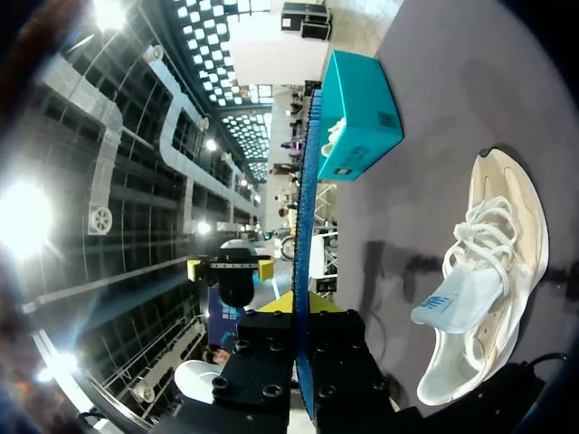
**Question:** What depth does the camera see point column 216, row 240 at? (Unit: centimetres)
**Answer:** I'd say 723 cm.

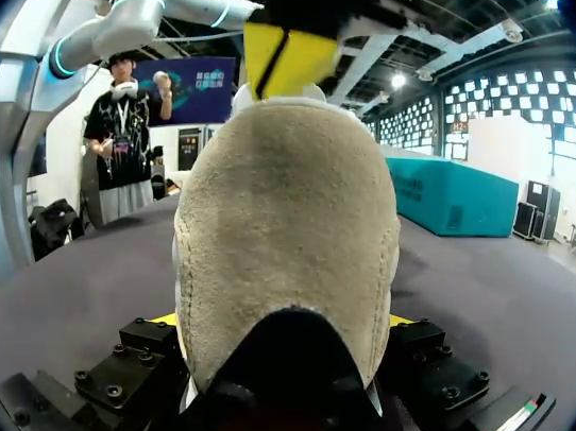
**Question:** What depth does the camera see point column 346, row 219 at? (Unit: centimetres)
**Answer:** I'd say 6 cm.

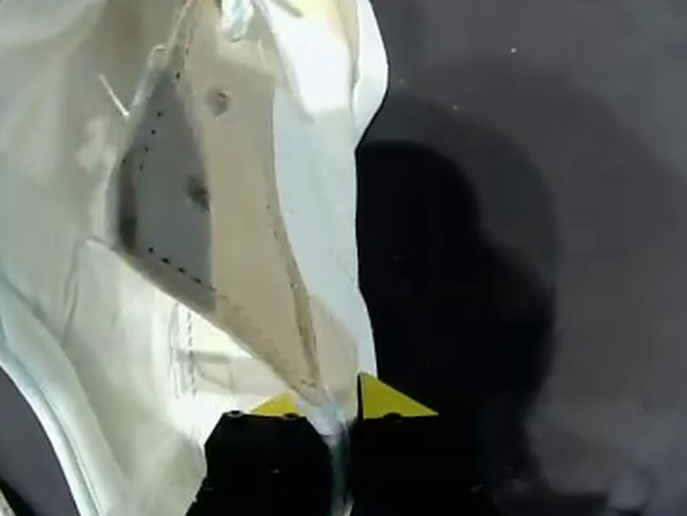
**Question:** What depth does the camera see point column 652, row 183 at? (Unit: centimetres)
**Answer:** I'd say 14 cm.

